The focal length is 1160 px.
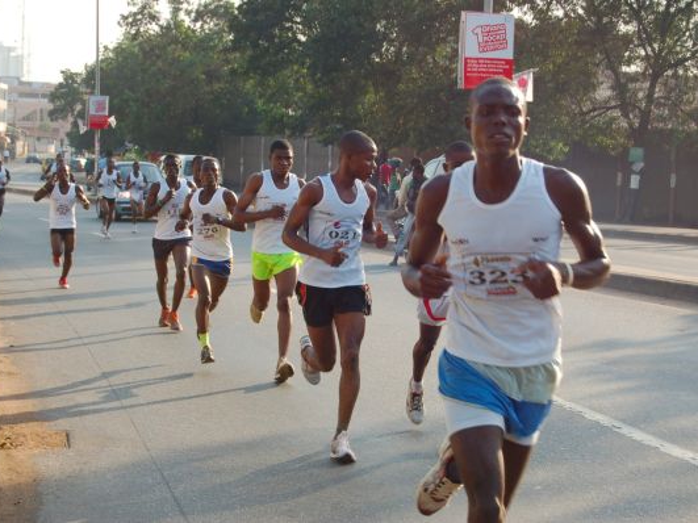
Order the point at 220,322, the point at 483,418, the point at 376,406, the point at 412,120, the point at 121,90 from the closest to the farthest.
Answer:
the point at 483,418 < the point at 376,406 < the point at 220,322 < the point at 412,120 < the point at 121,90

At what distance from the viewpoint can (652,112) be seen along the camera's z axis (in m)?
35.8

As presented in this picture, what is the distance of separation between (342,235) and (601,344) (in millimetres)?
4412

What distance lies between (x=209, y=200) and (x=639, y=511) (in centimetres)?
598

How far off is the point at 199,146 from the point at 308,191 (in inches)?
1988

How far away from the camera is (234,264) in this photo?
18606mm

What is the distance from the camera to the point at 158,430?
7.55 metres

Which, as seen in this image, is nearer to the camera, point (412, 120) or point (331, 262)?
point (331, 262)

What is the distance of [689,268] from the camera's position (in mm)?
19683

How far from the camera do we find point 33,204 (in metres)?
41.9

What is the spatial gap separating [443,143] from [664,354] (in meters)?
24.1

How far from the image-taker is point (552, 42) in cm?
3340

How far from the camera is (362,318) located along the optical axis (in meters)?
7.03

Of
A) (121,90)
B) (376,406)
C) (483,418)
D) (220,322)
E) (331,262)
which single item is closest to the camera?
(483,418)

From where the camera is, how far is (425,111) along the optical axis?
3386cm

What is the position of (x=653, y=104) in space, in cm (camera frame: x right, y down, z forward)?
(940, -484, 3554)

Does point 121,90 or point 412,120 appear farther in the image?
point 121,90

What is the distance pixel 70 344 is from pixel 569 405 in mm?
5198

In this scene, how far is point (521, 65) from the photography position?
32.8 m

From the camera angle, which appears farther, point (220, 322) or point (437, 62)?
point (437, 62)

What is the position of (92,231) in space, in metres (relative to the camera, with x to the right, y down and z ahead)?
(-6.06, -0.70, 27.34)

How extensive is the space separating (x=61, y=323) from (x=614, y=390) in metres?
6.44

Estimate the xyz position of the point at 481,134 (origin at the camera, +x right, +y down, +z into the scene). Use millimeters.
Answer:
(475, -453, 4126)
